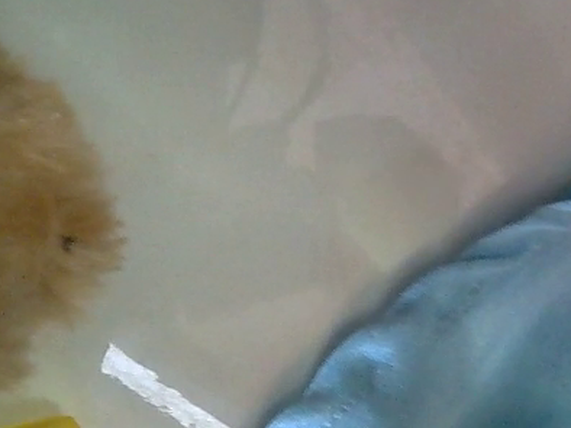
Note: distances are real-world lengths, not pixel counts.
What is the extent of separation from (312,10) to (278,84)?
0.47 inches

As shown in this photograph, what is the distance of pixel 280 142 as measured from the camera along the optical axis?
0.300 ft

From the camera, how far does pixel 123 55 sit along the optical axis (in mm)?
83

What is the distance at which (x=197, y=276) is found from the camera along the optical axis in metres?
0.097

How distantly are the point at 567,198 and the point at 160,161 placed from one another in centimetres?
7.5

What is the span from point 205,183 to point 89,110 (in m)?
0.019

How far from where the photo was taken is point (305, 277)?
100 millimetres

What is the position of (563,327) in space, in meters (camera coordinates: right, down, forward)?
(0.057, 0.023, 0.110)

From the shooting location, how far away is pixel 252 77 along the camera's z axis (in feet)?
0.285

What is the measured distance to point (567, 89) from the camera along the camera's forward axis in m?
0.098

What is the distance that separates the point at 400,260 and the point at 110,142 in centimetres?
5.3

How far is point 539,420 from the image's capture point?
0.112 metres

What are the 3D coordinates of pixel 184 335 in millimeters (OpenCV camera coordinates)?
(-17, 21, 100)

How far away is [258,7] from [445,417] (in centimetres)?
8.2

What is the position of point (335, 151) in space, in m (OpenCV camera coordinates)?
(0.008, -0.010, 0.093)

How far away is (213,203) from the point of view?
0.304 ft

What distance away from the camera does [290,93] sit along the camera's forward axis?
0.089m
